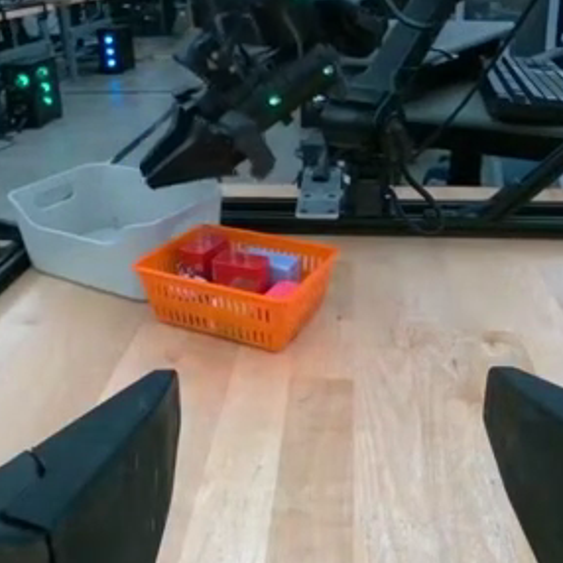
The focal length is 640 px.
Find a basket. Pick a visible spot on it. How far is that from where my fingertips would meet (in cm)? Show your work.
Where the fingertips would meet: pixel (330, 389), depth ≈ 11.0 cm
Basket: pixel (197, 304), depth ≈ 53.5 cm
Ahead = object depth − fingertip depth = 53.5 − 11.0 = 42.5 cm
Right of the fingertips ≈ -7.1 cm
Down from the fingertips ≈ 0.3 cm
Total distance = √(ahead² + right² + down²) = √(42.5² + (-7.1)² + 0.3²) = 43.1 cm
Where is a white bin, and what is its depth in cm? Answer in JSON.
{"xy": [97, 219], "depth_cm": 76.5}
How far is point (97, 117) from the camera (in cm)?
500.1
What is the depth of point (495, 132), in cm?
92.6
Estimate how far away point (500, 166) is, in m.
1.020
